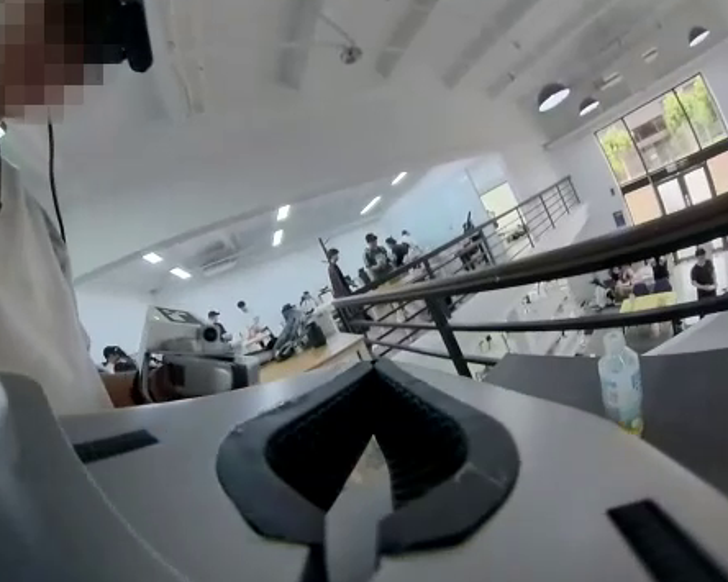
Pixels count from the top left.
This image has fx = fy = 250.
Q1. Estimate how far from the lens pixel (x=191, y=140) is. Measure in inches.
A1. approx. 76.8 in

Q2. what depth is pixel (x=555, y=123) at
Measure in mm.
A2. approx. 4203 mm

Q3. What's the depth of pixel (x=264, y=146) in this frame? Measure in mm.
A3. approx. 2322 mm

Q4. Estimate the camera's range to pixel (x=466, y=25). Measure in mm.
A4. approx. 1985 mm

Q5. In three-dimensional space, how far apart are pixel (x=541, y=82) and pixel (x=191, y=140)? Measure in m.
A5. approx. 6.467 m

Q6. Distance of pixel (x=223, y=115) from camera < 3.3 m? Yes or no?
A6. yes

